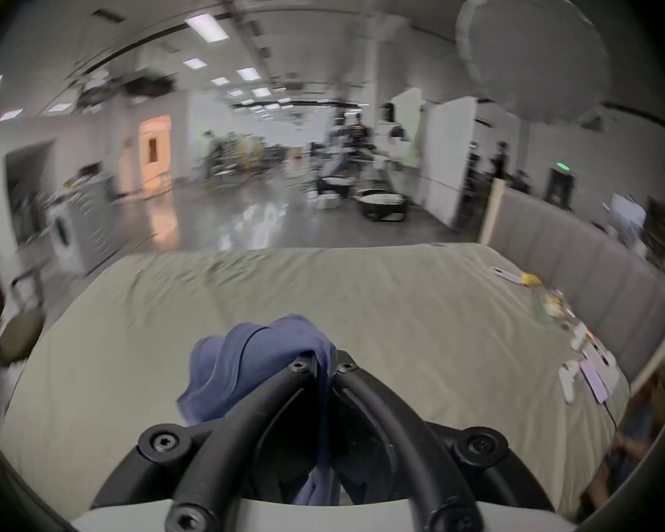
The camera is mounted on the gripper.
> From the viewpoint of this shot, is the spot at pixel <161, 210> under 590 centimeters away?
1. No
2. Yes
2
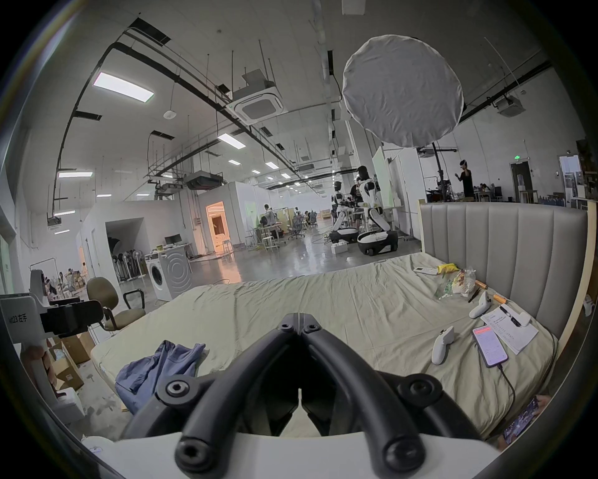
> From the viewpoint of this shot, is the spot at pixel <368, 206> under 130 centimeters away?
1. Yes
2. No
2
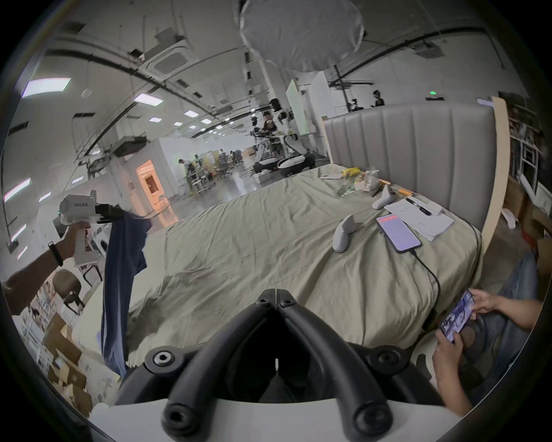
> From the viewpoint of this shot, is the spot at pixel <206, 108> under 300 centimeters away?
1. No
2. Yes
1
